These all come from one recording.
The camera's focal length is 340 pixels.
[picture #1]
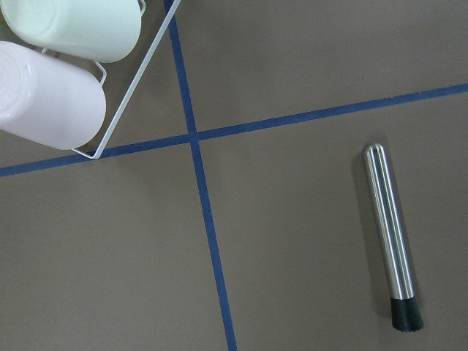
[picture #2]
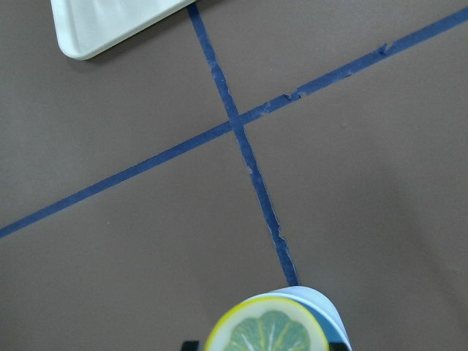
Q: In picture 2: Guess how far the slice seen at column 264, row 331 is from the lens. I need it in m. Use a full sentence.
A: From the lens, the slice seen at column 264, row 331 is about 0.173 m away.
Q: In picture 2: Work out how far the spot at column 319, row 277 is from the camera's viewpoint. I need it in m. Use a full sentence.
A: The distance between the lens and the spot at column 319, row 277 is 0.258 m.
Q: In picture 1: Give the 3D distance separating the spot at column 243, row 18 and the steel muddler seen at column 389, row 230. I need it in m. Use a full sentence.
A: The steel muddler seen at column 389, row 230 lies at a distance from the spot at column 243, row 18 of about 0.292 m.
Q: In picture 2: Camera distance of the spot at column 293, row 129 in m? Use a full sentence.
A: The image puts the spot at column 293, row 129 at a depth of 0.280 m.
